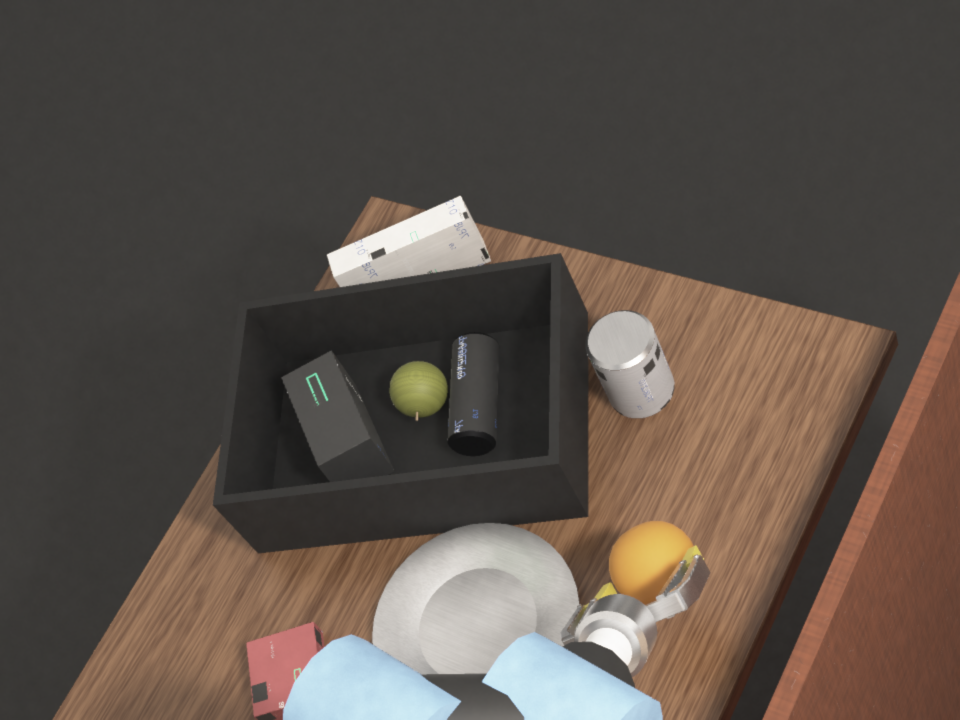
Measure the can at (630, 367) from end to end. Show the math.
Real size: about 12.3 cm
Endpoints: (609, 313), (650, 415)
Size in pixels = sqrt((650 - 609)^2 + (415 - 313)^2) = 110 px
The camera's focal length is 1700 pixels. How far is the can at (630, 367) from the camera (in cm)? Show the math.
Distance = focal length * real size / size in pixels = 1700 * 12.3 / 110 = 190.1 cm
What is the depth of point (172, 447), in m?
2.84
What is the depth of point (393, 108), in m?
3.10
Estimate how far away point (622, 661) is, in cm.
135.0
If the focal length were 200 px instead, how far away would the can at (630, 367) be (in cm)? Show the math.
Distance = focal length * real size / size in pixels = 200 * 12.3 / 110 = 22.4 cm
